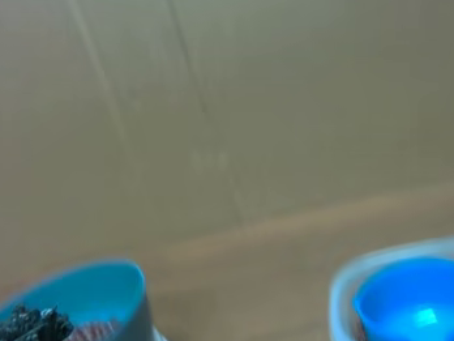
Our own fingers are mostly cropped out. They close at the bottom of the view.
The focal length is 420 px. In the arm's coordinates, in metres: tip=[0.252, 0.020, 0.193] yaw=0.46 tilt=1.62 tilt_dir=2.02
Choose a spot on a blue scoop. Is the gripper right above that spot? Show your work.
Blue scoop: at (418, 299)
Going straight down, the gripper lands: below the image
Offset right in the image ≈ 0.072 m
Offset up in the image ≈ 0.200 m
Image right, in the arm's axes = (cos(yaw), sin(yaw)) = (cos(0.46), sin(0.46)) = (0.896, 0.444)
Image up, in the arm's axes = (-sin(yaw), cos(yaw)) = (-0.444, 0.896)
Move = offset right × image right + offset up × image up = 0.072 × (0.896, 0.444) + 0.200 × (-0.444, 0.896) = (-0.024, 0.211) m
Target = tip + move = (0.252, 0.020) + (-0.024, 0.211) = (0.228, 0.231) m
Length of the move = √((-0.024)² + 0.211²) = 0.212 m
Lined up (within 0.02 m)? 0.212 ≥ 0.02, so no
